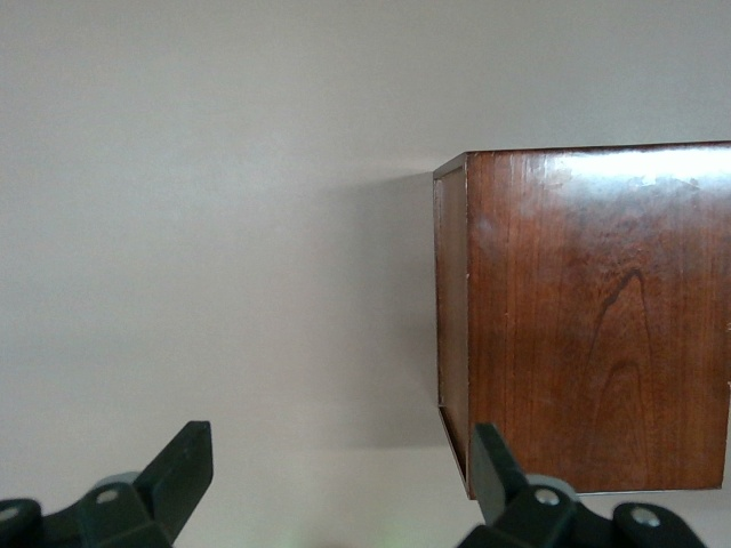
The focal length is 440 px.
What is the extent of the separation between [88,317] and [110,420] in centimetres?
16.0

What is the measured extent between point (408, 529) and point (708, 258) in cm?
55.9

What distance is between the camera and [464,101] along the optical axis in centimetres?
59.2

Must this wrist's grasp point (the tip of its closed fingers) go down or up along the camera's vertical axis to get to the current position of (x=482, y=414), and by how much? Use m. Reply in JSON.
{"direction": "down", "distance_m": 0.072}

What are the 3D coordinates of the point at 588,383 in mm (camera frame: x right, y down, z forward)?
(214, 102, 430)

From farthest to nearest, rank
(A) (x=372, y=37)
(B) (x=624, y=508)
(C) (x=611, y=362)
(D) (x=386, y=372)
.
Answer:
(D) (x=386, y=372), (A) (x=372, y=37), (C) (x=611, y=362), (B) (x=624, y=508)

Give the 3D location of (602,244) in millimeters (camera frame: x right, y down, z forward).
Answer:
(218, -32, 410)

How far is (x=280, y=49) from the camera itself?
58.5 centimetres

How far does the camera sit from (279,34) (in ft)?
1.908

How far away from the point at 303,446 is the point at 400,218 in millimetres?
371

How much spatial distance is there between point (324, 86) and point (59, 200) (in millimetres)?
403

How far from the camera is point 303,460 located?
672 mm

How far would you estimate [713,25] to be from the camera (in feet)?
1.893

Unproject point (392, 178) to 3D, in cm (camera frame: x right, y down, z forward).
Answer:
(3.2, -13.8, 60.8)

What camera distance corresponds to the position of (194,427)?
0.467 feet

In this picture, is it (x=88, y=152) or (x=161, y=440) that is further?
(x=161, y=440)

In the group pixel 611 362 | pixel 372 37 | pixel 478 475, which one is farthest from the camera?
pixel 372 37

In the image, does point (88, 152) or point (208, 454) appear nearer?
point (208, 454)

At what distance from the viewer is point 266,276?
0.630m

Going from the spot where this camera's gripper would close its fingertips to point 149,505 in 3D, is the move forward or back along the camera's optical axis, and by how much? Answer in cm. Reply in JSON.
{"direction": "back", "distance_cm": 5.4}

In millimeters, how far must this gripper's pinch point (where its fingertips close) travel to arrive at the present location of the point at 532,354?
311

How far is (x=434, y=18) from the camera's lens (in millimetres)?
577

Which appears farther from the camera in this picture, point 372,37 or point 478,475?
point 372,37

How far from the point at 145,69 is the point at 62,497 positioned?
2.139 ft

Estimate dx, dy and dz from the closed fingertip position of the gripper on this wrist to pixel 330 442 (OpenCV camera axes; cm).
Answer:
(-4.8, 18.5, 50.3)

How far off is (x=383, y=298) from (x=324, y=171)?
0.194 metres

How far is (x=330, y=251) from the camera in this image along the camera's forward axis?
624mm
